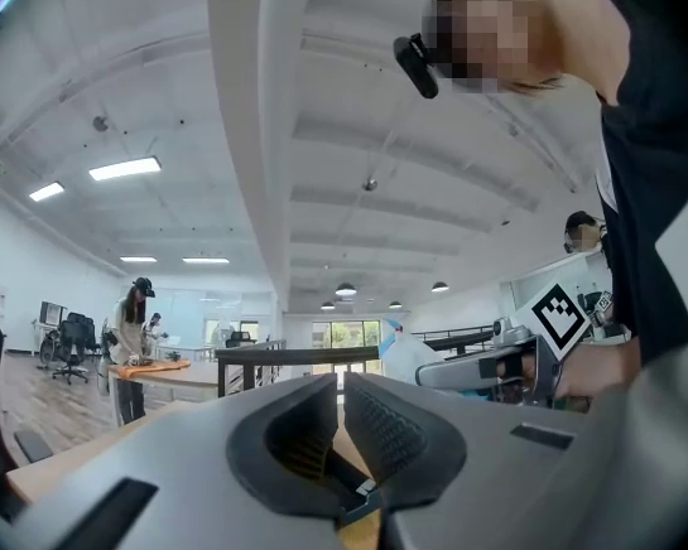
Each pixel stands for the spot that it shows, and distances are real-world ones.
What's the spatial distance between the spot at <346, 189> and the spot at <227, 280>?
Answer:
Roughly 4336 millimetres
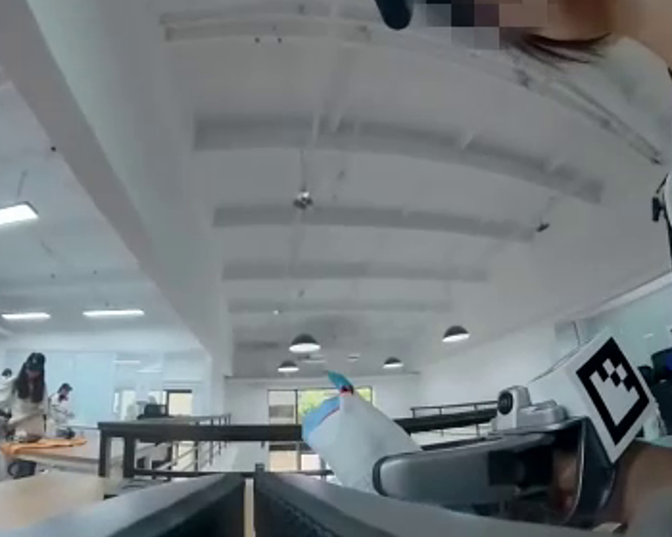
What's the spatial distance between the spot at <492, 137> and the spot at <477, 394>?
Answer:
Roughly 5189 millimetres
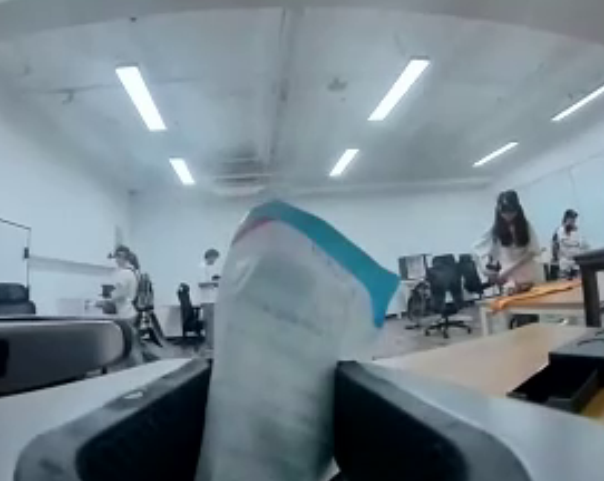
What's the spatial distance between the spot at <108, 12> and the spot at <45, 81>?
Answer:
Roughly 3001 millimetres
